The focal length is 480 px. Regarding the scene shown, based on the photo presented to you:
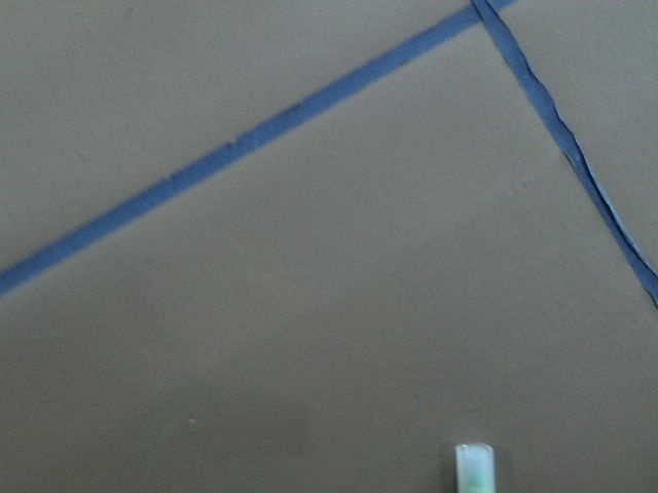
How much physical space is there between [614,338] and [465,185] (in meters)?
0.100

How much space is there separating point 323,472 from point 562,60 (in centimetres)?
22.4

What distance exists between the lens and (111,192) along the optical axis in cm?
22.0

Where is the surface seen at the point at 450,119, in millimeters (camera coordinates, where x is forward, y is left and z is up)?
(226, -57, 61)

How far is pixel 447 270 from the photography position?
0.223 meters

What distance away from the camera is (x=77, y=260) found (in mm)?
218

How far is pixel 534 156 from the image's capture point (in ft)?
0.742

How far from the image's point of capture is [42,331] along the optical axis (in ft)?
0.710

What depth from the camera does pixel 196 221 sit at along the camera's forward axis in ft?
0.723

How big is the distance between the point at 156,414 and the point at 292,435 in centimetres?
6.2

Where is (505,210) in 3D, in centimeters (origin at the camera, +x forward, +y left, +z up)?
(22.5, -8.3, 1.8)

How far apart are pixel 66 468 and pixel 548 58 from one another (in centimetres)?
29.4

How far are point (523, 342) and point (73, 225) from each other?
0.704 ft

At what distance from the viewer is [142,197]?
0.722 ft

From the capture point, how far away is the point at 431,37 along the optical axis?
8.93 inches

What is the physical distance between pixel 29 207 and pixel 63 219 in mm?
16

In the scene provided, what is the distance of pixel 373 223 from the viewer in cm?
22.3

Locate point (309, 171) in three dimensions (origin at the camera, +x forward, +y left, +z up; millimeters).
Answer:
(223, 9, 37)
